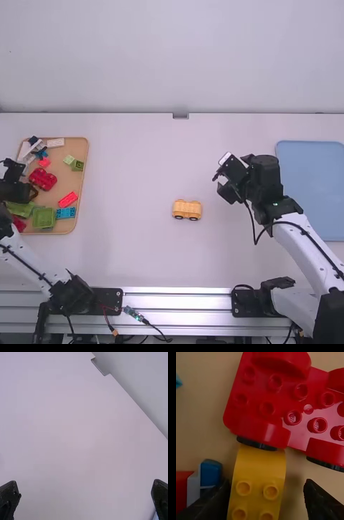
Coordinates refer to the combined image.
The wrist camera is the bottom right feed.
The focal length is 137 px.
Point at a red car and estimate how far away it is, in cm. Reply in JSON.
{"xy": [308, 409], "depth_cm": 8.2}
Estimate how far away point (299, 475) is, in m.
0.11
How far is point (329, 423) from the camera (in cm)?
8.4
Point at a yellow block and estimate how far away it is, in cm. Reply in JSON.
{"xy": [255, 486], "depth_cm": 7.9}
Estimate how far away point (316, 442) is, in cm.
8.1
